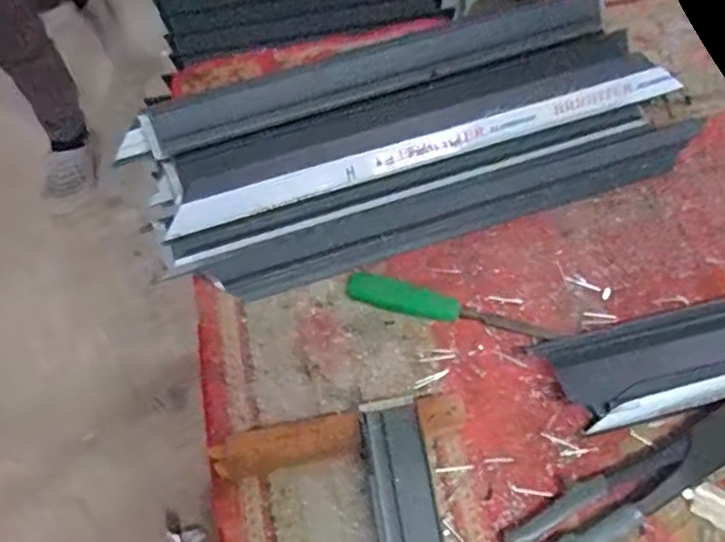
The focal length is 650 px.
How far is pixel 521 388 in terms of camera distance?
23.79 inches

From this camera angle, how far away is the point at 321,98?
69.6cm

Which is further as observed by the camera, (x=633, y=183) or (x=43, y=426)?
(x=43, y=426)

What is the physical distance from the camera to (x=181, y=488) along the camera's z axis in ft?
4.40

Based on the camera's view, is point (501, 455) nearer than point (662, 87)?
Yes

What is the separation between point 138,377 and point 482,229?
1001 millimetres

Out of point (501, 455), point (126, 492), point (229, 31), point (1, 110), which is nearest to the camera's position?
point (501, 455)

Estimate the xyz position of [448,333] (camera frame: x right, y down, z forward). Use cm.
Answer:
(8.4, 6.1, 63.2)

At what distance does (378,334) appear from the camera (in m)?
0.63

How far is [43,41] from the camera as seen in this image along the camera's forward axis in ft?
5.25

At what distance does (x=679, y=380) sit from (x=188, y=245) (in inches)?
18.53

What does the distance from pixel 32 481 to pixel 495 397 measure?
1.14 meters

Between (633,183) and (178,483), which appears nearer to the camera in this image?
(633,183)

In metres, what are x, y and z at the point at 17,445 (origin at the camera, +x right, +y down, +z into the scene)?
(-0.722, 0.365, 1.359)

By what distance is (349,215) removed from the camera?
65.8 centimetres

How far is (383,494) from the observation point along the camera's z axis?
523mm

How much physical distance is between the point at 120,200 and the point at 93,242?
5.77 inches

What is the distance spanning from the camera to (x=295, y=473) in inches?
22.42

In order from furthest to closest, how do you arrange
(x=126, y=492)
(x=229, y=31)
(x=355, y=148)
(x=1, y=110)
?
1. (x=1, y=110)
2. (x=126, y=492)
3. (x=229, y=31)
4. (x=355, y=148)

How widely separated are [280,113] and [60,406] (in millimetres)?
1009

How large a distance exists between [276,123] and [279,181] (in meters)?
0.08

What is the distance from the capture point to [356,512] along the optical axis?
0.55 meters

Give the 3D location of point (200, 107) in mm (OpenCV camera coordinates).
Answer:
(-171, -173, 686)
